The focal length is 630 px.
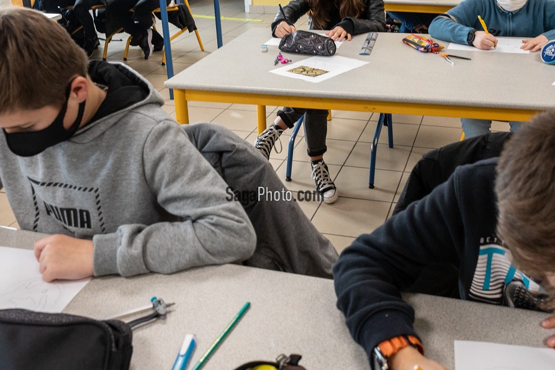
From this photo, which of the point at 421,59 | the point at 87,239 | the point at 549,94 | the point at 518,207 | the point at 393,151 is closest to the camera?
the point at 518,207

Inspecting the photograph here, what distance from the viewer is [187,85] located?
212cm

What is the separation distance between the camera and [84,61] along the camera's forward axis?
1151mm

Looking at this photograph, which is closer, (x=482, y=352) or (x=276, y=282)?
(x=482, y=352)

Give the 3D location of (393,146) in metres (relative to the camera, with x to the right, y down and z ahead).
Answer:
(0.62, -0.20, 3.36)

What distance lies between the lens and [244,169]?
4.05 feet

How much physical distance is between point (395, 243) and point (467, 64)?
1.47 meters

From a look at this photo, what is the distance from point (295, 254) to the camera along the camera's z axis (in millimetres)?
1301

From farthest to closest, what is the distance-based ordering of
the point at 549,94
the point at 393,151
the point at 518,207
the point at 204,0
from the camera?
the point at 204,0, the point at 393,151, the point at 549,94, the point at 518,207

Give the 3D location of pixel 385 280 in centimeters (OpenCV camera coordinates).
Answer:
(16, 15, 96)

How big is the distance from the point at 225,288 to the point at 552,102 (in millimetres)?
1267

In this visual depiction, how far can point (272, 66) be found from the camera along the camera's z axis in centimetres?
231

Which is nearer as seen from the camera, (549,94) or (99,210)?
(99,210)

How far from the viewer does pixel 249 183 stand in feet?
4.03

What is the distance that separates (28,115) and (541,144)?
0.80m

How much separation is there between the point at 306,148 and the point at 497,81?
1.08 meters

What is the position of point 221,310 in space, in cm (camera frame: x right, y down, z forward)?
(-9, 19, 95)

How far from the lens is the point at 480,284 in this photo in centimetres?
104

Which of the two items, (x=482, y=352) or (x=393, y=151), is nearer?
(x=482, y=352)

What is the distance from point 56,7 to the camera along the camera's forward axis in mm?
5424

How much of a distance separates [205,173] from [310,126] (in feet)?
5.79

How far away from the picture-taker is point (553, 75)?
82.7 inches

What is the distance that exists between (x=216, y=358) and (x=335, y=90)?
129 cm
